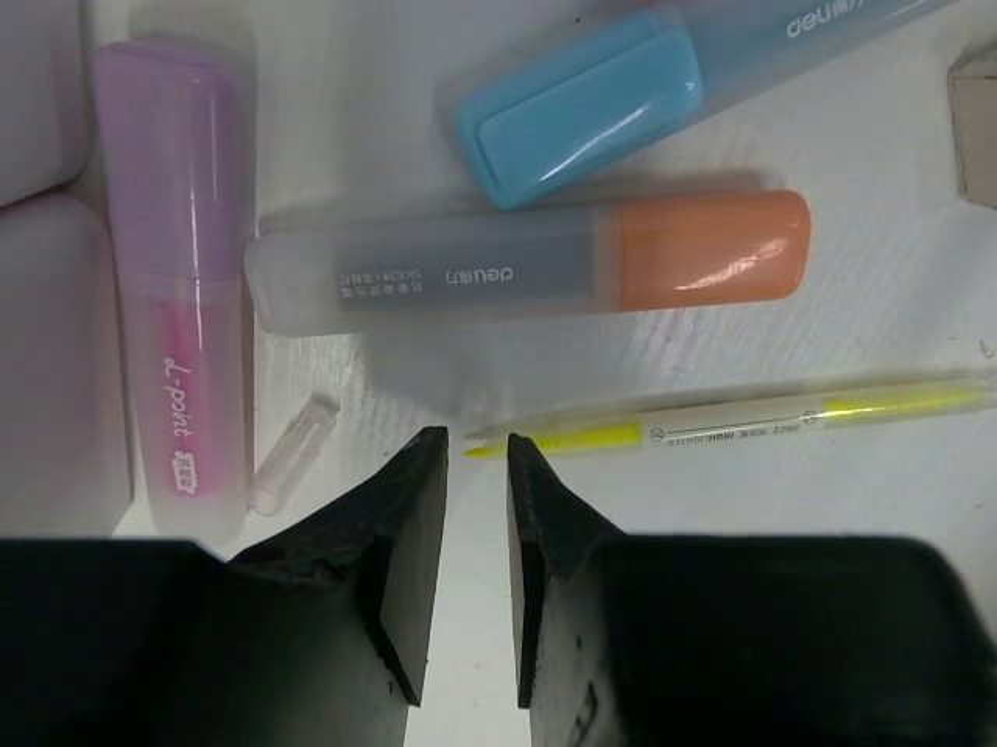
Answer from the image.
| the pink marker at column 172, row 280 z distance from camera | 12 cm |
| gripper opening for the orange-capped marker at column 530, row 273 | 2 cm |
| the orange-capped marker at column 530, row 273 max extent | 12 cm |
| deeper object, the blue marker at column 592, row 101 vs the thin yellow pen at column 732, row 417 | The thin yellow pen |
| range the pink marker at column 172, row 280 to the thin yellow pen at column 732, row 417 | 14 cm |
